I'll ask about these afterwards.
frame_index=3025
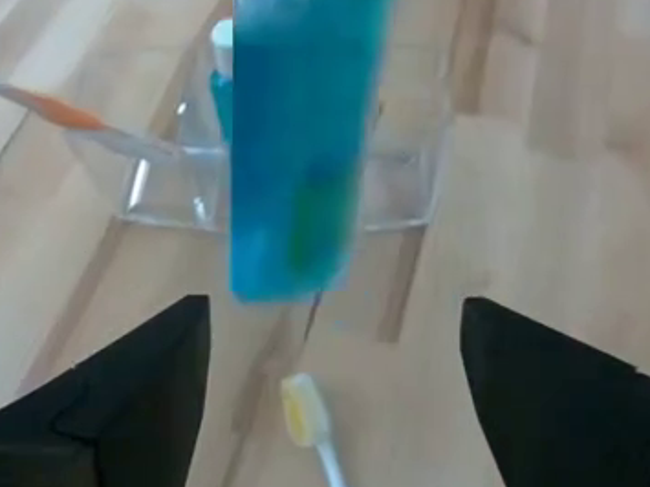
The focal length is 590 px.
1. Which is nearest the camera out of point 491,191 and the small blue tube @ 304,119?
The small blue tube @ 304,119.
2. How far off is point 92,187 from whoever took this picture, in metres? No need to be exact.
Looks like 0.35 metres.
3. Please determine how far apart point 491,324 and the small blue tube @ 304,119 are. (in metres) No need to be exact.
Close to 0.04 metres.
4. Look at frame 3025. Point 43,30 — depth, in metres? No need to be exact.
About 0.43 metres from the camera.
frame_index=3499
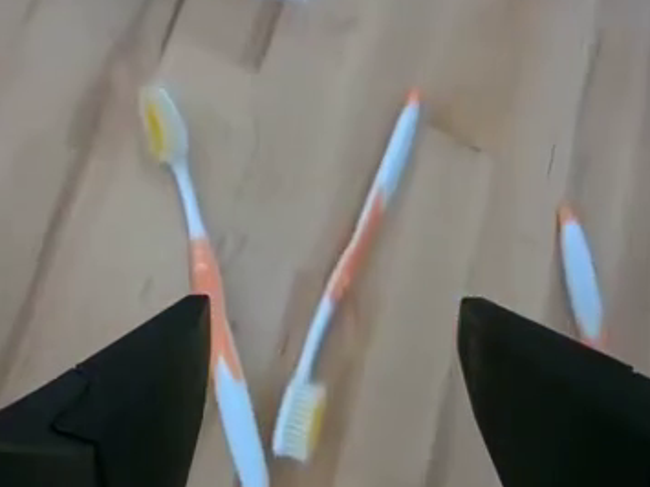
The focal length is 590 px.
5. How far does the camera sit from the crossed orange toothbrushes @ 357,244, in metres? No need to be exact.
Somewhere near 0.28 metres.
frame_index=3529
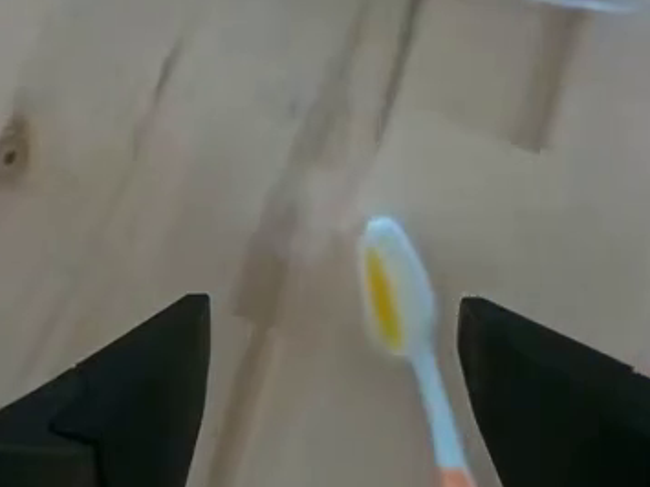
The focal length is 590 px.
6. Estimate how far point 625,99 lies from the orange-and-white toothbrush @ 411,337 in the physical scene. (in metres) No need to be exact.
About 0.09 metres apart.
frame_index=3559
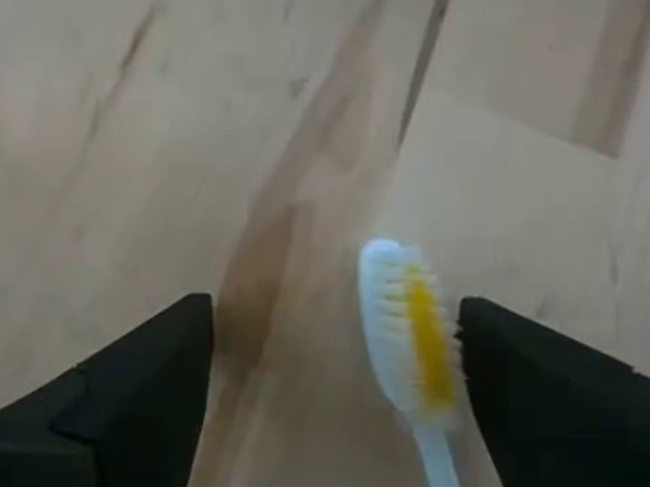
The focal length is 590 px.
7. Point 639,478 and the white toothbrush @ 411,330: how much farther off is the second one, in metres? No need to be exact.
0.05 metres farther.
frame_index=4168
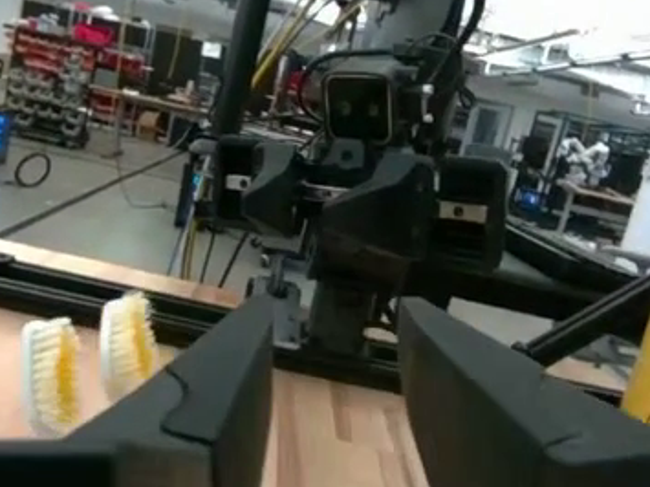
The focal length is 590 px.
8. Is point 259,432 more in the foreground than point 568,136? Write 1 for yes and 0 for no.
1
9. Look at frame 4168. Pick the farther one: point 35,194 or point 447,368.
Point 35,194 is the more distant one.
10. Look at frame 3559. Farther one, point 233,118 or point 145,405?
Point 233,118 is more distant.
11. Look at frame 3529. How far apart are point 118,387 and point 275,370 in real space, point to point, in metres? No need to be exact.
0.08 metres
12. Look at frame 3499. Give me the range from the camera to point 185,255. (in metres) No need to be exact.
0.25 metres from the camera.
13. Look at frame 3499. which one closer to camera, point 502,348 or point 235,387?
Point 502,348 is closer.
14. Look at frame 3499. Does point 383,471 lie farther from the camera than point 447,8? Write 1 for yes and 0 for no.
0
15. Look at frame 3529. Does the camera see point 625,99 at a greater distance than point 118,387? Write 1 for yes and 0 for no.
1
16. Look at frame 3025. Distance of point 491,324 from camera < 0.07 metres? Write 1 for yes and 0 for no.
0
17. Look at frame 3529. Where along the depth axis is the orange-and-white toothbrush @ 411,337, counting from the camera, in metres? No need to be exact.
Around 0.16 metres.
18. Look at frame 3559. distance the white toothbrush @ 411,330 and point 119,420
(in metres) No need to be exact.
That's roughly 0.06 metres.
